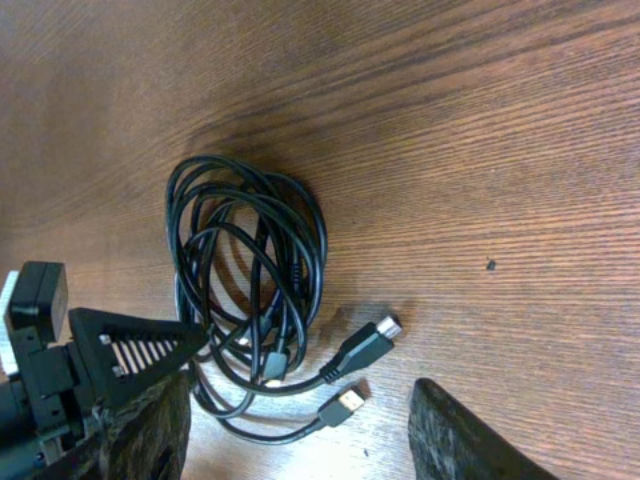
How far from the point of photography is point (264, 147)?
27.8cm

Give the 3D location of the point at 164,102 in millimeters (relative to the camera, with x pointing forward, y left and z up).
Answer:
(336, 123, 109)

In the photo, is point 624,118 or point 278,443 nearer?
point 624,118

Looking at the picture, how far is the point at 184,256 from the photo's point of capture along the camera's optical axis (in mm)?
317

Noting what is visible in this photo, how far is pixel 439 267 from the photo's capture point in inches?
8.65

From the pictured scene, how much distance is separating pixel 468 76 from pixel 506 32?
0.022 meters

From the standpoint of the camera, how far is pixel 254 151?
0.285 m

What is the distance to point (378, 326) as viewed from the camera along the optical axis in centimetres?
24.3

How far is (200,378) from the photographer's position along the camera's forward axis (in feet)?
1.194

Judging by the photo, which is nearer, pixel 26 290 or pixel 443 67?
pixel 443 67

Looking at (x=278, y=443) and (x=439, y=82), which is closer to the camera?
(x=439, y=82)

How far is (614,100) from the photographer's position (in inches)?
6.55

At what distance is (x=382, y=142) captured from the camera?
8.97 inches

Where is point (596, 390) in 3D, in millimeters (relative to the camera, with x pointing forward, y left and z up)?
(186, -117, -63)

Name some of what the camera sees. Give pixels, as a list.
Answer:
- cables [255,268]

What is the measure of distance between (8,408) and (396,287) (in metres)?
0.208

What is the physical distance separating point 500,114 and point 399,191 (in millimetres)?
60

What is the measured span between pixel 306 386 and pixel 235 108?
0.615ft
